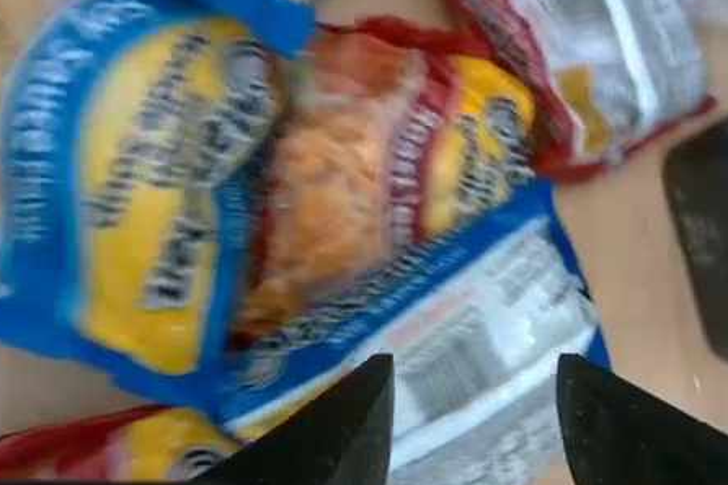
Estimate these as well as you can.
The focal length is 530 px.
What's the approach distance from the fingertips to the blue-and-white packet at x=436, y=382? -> That'd be 1.7in.
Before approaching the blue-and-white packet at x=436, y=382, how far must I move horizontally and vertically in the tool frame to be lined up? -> It's 0.3in left and 1.1in down.
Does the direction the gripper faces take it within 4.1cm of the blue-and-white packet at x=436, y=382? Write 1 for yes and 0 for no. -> 1
